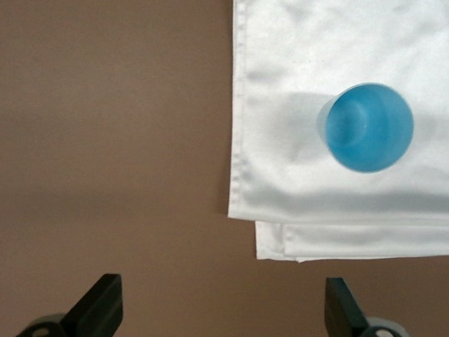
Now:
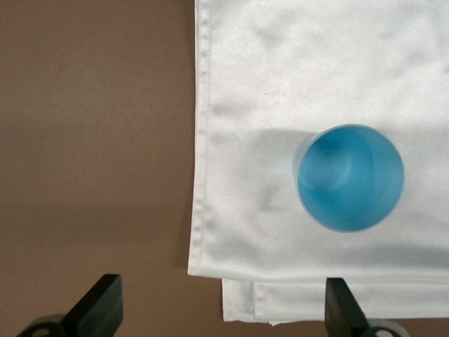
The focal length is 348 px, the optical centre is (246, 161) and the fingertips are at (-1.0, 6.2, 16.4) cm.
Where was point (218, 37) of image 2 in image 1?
[253, 12]
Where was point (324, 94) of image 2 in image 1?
[344, 62]
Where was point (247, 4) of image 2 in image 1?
out of view
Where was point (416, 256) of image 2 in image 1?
[424, 202]
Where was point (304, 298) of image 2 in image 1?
[327, 238]
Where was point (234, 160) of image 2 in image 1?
[267, 120]
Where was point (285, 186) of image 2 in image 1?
[310, 142]
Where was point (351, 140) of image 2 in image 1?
[369, 99]
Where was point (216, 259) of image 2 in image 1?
[252, 204]
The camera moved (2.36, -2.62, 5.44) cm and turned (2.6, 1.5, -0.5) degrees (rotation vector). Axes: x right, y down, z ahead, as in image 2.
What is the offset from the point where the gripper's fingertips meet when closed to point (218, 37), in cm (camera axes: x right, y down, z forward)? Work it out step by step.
Same point in image 1: (253, 12)
Lens distortion: small
With the camera's turn undone = (253, 12) rotated by (-2.6, -1.5, 0.5) degrees = (245, 30)
Parallax in x = 245 − 218 = 27 px
Pixels from centre = 245 − 246 = -1 px
Depth = (focal length × move right − pixels from centre × move ahead) ÷ parallax = (348 × 2.36 − (-1) × 5.44) ÷ 27 = (821.28 − (-5.44)) ÷ 27 = 826.72 ÷ 27 = 30.6 cm
Right of the camera = (x − centre x) × depth ÷ focal length = (218 − 246) × 30.6 ÷ 348 = -2.5 cm
Down from the camera = (y − centre y) × depth ÷ focal length = (37 − 161) × 30.6 ÷ 348 = -10.9 cm
Offset = (right, down, depth) − fingertips = (-2.5, -10.9, 30.6) − (-1.0, 6.2, 16.4) = (-1.5, -17.1, 14.2) cm
Between the fingers? no
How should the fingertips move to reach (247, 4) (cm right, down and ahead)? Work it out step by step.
Same point in image 1: out of view, so can't triangulate
Estimated depth ≈ 29.7 cm
Right of the camera = (x − centre x) × depth ÷ focal length = (247 − 246) × 29.7 ÷ 348 = 0.1 cm
Down from the camera = (y − centre y) × depth ÷ focal length = (4 − 161) × 29.7 ÷ 348 = -13.4 cm
Offset = (right, down, depth) − fingertips = (0.1, -13.4, 29.7) − (-1.0, 6.2, 16.4) = (1.1, -19.6, 13.3) cm
Between the fingers? no
